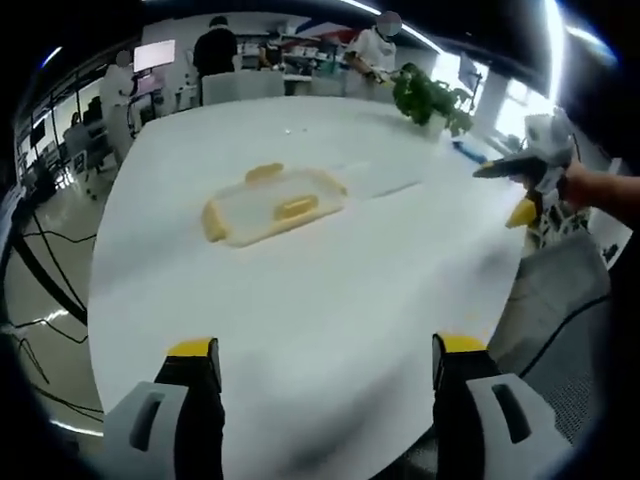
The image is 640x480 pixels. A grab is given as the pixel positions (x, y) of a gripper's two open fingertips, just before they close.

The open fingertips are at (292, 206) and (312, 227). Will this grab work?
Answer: Yes

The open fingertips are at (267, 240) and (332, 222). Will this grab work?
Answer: No

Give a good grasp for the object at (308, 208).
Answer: [[262, 226], [322, 209]]

